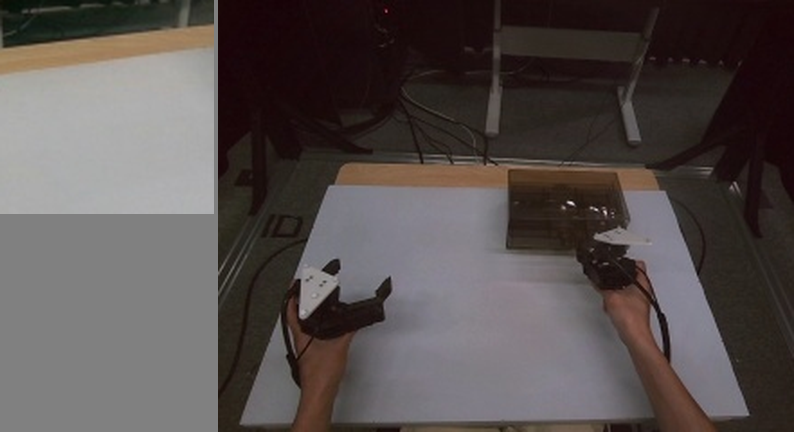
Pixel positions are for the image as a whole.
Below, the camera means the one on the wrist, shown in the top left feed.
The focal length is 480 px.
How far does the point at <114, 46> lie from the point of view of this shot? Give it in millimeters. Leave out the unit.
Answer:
495
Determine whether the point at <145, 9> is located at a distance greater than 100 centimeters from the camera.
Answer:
Yes
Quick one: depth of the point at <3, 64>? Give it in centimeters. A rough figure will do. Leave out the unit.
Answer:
45
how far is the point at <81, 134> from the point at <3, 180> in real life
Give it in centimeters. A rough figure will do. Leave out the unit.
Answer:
7
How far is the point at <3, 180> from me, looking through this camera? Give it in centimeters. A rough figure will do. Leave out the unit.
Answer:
29
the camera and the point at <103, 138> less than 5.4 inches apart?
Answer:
No
